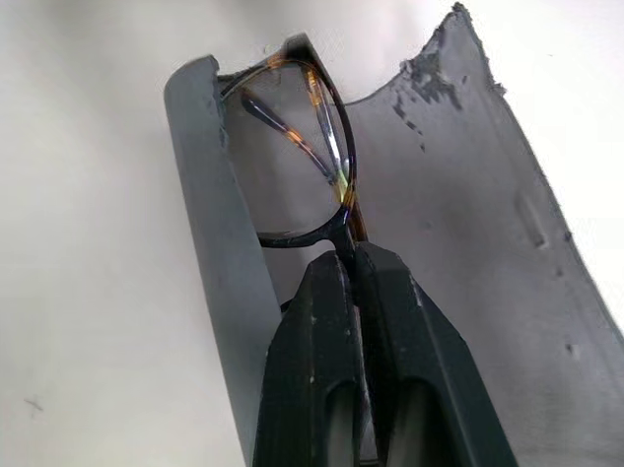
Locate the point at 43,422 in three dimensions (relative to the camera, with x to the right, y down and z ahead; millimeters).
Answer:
(-77, 54, 109)

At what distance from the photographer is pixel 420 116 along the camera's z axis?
0.537 ft

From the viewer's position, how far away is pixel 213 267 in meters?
0.096

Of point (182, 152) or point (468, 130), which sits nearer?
point (182, 152)

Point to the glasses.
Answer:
(298, 155)

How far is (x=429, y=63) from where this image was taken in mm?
172

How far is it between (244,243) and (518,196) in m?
0.125

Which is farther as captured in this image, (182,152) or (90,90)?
(90,90)

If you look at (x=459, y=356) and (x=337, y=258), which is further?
(x=337, y=258)

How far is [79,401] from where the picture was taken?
0.112m

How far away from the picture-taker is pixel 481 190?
0.159 meters

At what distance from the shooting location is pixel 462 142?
0.528ft

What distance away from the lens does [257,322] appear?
3.34 inches

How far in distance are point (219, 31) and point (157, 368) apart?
0.133 m

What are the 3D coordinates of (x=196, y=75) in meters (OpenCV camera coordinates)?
(-0.033, -0.046, 0.111)

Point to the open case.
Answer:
(471, 234)

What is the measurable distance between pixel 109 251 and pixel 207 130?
5.5 cm

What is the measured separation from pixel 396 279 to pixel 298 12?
153 mm

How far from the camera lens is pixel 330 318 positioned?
0.218 ft
